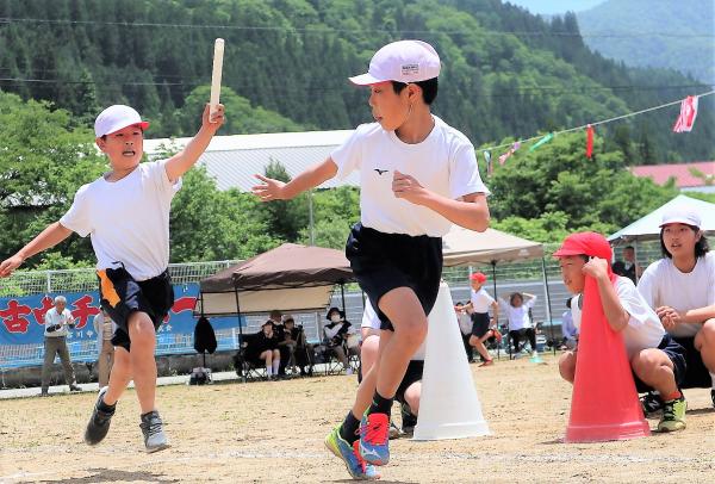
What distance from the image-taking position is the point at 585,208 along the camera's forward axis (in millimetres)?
70000

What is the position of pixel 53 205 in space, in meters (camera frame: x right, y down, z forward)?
(-12.42, -1.48, 53.28)

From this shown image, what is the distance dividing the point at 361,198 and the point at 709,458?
80.9 inches

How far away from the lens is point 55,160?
55688 millimetres

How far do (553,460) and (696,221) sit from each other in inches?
108

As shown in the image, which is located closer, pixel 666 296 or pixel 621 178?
pixel 666 296

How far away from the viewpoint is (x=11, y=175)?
54312 millimetres

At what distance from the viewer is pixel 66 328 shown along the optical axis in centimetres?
2261

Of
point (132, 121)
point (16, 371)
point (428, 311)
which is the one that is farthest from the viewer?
point (16, 371)

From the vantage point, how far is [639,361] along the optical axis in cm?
789

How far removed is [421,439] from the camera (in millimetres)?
8531

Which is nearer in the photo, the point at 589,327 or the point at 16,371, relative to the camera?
the point at 589,327

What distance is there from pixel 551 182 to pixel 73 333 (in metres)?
48.0

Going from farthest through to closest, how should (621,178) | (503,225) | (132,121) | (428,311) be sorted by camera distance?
(621,178) > (503,225) > (132,121) > (428,311)

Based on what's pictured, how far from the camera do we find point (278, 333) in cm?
2420

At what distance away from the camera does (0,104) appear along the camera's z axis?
2672 inches

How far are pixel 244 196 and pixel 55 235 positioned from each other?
5270cm

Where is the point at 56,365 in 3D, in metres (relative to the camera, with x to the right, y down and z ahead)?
(-5.97, 2.45, 25.94)

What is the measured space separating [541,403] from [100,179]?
5.28 m

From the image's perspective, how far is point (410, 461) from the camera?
7102 millimetres

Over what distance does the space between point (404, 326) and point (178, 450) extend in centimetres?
283

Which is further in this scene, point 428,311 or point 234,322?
point 234,322

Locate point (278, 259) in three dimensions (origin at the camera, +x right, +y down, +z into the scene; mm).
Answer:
(-1464, 319, 24125)
